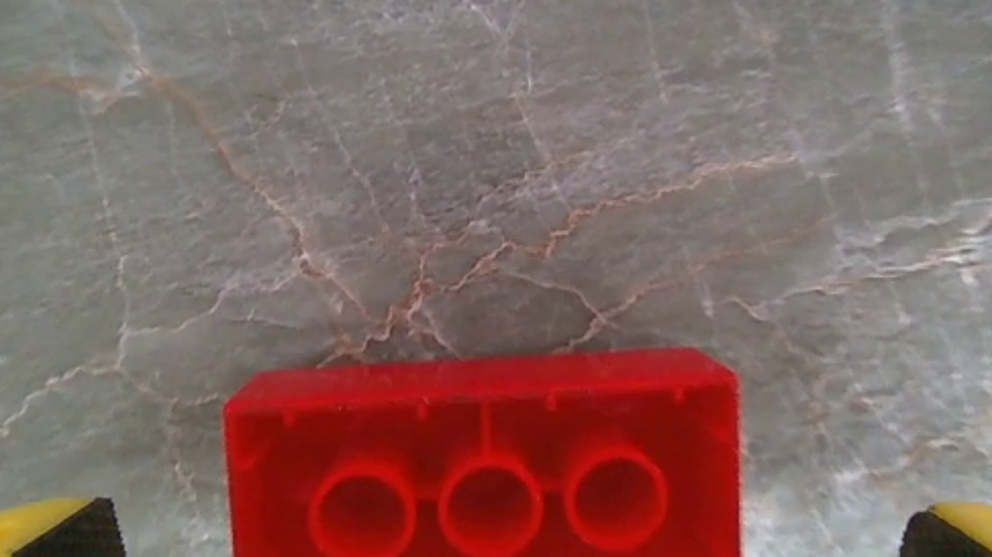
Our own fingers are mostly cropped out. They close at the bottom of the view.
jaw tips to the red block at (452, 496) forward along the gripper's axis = 0.8cm
